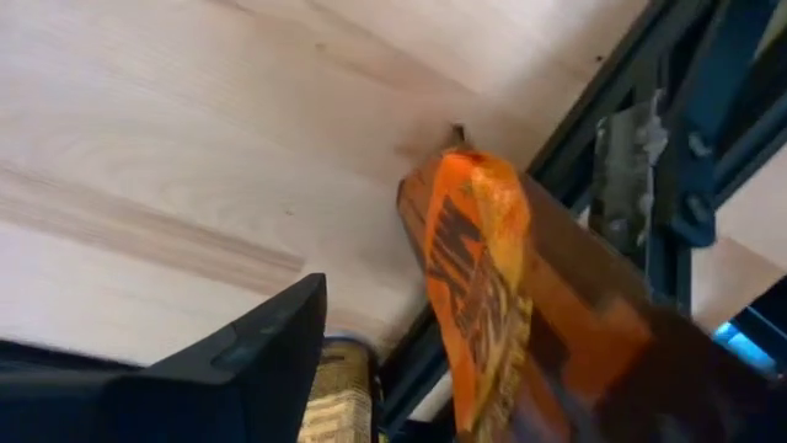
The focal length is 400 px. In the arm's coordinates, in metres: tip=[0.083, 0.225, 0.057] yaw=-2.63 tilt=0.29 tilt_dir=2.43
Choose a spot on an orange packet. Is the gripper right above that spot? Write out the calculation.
Orange packet: at (493, 283)
Where the gripper would land: (404, 182)
Error right in the image ≈ 0.014 m
Error up in the image ≈ 0.008 m, ignoring height (the point only appears below the landing spot because of the viewpoint)
Image right, in the arm's axes = (cos(yaw), sin(yaw)) = (cos(-2.63), sin(-2.63)) = (-0.872, -0.490)
Image up, in the arm's axes = (-sin(yaw), cos(yaw)) = (0.490, -0.872)
Move = error right × image right + error up × image up = 0.014 × (-0.872, -0.490) + 0.008 × (0.490, -0.872) = (-0.008, -0.014) m
Goal = tip + move = (0.083, 0.225) + (-0.008, -0.014) = (0.075, 0.211) m
Length of the move = √((-0.008)² + (-0.014)²) = 0.016 m
Lined up (within 0.02 m)? 0.016 < 0.02, so yes
